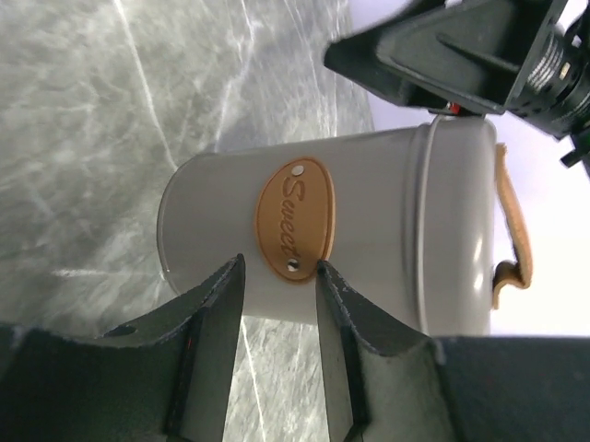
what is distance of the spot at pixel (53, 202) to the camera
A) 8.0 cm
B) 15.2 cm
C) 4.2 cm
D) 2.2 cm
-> B)
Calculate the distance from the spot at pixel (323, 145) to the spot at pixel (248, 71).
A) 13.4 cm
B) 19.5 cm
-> A)
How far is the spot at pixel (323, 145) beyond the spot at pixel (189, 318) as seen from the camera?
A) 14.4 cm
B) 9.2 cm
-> B)
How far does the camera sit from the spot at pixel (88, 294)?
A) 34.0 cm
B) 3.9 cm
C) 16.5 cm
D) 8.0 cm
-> C)
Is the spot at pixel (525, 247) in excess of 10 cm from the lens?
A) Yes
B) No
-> A)
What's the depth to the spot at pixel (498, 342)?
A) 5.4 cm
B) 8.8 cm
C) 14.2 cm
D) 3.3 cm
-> D)
